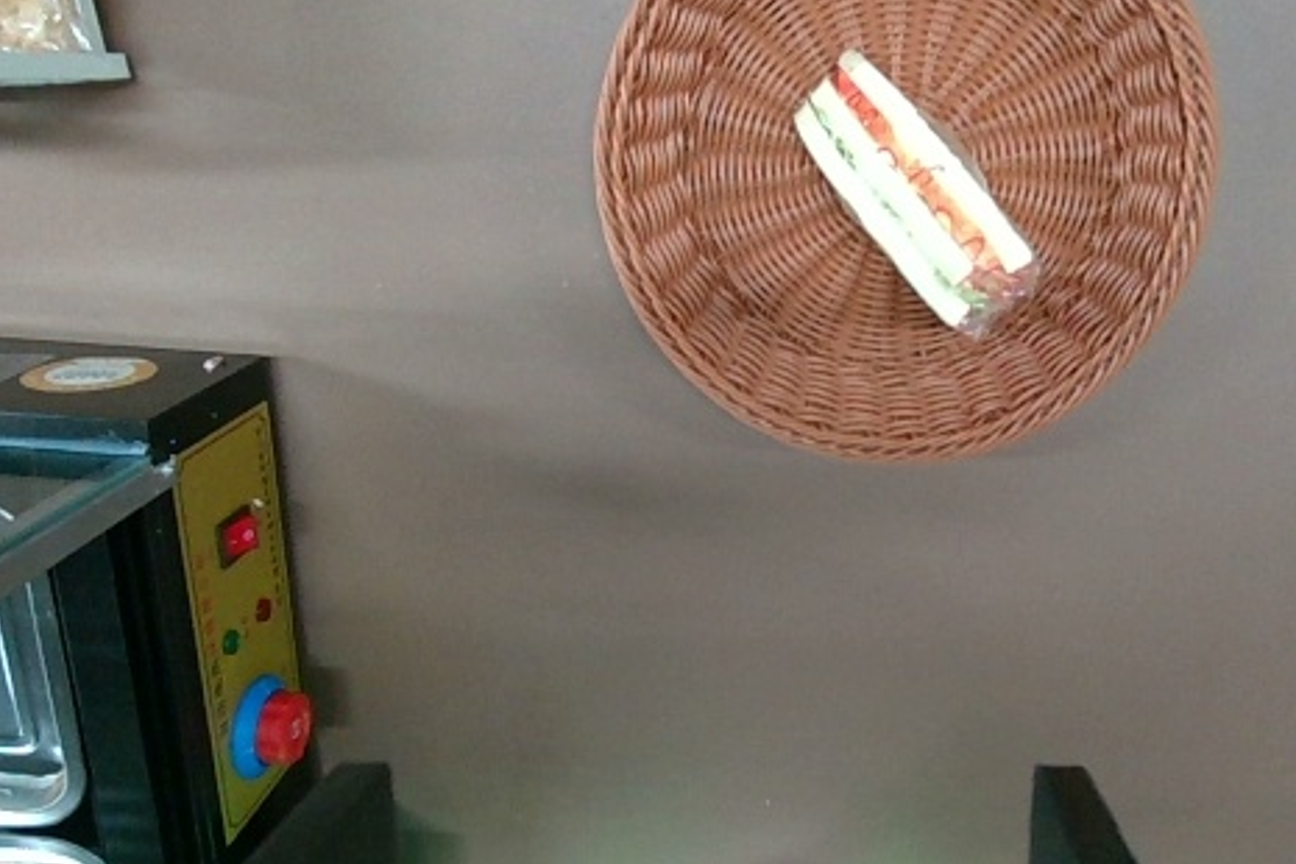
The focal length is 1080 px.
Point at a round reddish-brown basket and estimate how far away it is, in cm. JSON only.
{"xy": [709, 282], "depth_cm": 57.1}
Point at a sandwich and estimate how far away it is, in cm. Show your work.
Location: (912, 193)
Opposite edges: (864, 230), (957, 154)
Size in pixels = sqrt((957 - 864)**2 + (230 - 154)**2) = 120 px
Real size ~ 5.3 cm
Depth = focal length * real size / size in pixels = 1080 * 5.3 / 120 = 47.7 cm
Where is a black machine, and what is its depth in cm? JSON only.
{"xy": [213, 589], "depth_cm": 55.5}
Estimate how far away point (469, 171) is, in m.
0.571
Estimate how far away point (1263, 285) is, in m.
0.579
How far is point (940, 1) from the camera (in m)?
0.527
